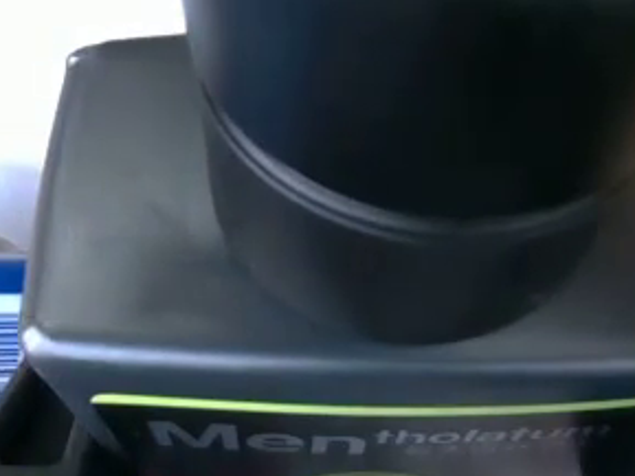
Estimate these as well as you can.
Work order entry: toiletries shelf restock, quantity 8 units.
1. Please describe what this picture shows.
The picture shows a close-up of a dark bottle with a cylindrical cap, a squared body and a label edged by a bright green line, with a blue and white item partly visible at the left.
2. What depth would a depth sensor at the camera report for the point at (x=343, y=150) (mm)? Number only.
47
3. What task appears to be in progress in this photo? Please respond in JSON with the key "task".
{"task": "possibly approaching or handling a dark bottle, though the close view does not make the task certain"}
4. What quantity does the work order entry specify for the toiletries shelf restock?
The work order entry specifies a quantity of 8 units.
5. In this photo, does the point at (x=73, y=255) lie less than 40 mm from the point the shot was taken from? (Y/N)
N
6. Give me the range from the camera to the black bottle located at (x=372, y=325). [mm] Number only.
62
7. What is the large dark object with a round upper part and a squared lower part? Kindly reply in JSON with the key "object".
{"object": "bottle"}
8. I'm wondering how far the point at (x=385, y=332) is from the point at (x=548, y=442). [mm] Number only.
29
